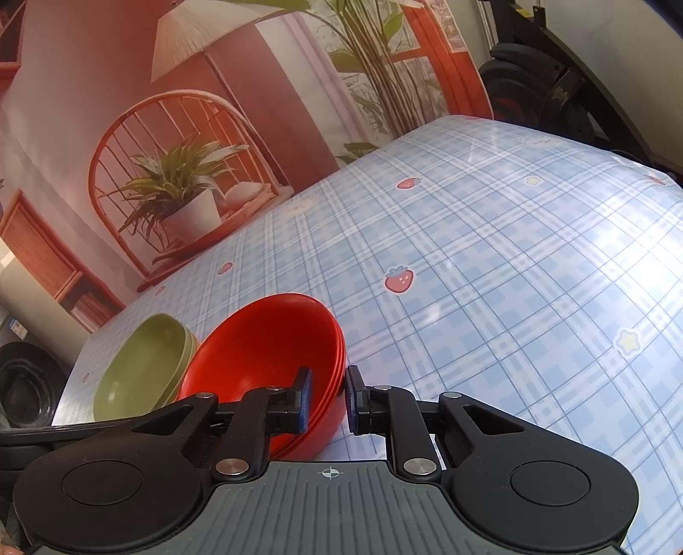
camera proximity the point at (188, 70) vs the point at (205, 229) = The point at (188, 70)
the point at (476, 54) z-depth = 70.9 centimetres
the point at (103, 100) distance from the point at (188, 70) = 19.5 centimetres
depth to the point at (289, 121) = 57.7 centimetres
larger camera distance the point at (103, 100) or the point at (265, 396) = The point at (103, 100)
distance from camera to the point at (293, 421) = 8.9 centimetres
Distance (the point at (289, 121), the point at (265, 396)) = 62.9 centimetres
